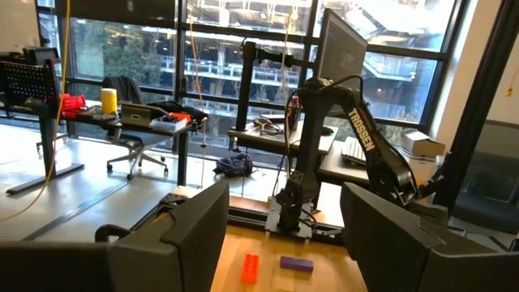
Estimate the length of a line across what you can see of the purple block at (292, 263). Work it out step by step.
True span: about 7.6 cm
Edge pixels: (280, 261), (313, 267)
Apparent span = sqrt((313 - 280)^2 + (267 - 261)^2) = 34 px
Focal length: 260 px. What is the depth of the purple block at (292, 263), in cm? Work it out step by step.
Distance from the camera = focal length * true span / apparent span = 260 * 7.6 / 34 = 58.1 cm
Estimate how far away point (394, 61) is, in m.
3.14
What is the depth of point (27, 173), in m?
2.69
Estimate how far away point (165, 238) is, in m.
0.06
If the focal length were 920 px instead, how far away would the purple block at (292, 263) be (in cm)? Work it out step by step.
Distance from the camera = focal length * true span / apparent span = 920 * 7.6 / 34 = 205.6 cm
